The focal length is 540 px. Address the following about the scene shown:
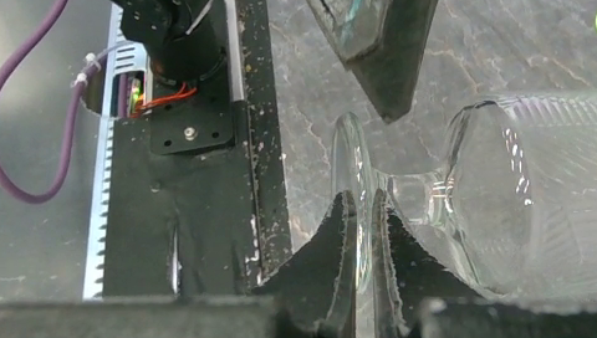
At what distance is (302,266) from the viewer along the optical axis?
9.3cm

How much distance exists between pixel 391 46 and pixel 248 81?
11.43 inches

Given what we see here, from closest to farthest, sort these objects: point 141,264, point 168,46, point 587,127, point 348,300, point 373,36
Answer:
point 348,300 → point 587,127 → point 373,36 → point 141,264 → point 168,46

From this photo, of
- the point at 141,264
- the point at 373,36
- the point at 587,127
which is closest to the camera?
the point at 587,127

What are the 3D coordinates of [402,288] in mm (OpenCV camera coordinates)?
(16, 18, 80)

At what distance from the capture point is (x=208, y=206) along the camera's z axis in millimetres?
441

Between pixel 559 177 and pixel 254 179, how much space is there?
33.4 centimetres

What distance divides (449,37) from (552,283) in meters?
0.412

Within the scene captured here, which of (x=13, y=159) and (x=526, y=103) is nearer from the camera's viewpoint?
(x=526, y=103)

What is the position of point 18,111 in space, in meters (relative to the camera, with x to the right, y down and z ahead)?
(-0.251, -0.054, 0.522)

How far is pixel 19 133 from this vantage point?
507 millimetres

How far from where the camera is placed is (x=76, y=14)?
587mm

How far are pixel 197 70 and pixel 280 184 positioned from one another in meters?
0.132

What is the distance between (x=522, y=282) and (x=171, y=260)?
0.322 meters

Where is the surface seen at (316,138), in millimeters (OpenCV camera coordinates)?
(17, -27, 465)

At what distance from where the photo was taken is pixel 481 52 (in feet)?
1.616

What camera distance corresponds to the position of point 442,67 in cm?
48.9

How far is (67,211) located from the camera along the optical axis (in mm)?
457

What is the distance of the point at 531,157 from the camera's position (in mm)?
139

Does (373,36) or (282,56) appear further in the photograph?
(282,56)

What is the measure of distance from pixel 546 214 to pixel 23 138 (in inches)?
18.84

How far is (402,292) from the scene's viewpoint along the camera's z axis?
78mm

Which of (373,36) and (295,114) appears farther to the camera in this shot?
(295,114)
